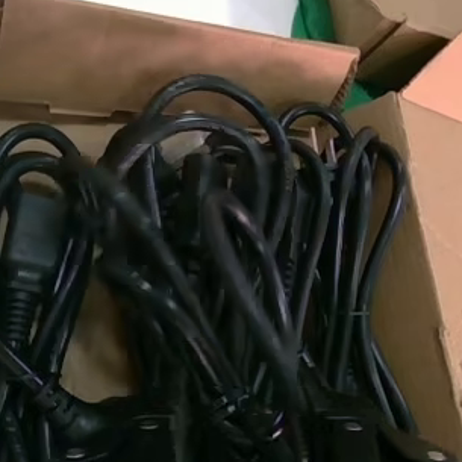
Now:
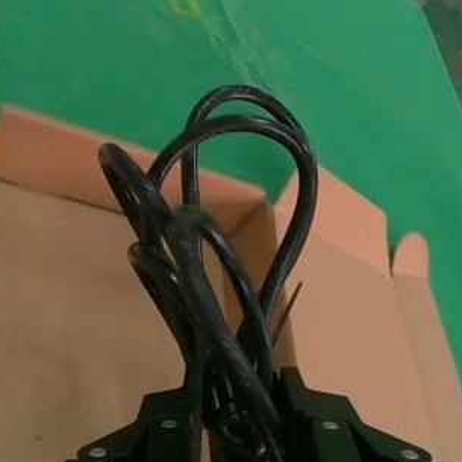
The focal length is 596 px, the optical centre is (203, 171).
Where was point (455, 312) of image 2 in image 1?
out of view
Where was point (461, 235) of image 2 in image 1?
out of view
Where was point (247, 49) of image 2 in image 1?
out of view
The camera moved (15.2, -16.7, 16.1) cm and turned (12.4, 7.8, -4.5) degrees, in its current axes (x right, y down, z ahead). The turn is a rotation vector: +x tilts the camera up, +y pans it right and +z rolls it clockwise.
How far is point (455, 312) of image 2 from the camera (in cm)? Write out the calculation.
Same point in image 1: out of view, so can't triangulate
Depth: about 52.4 cm
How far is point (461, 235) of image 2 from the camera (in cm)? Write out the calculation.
Same point in image 1: out of view, so can't triangulate
Depth: about 59.4 cm
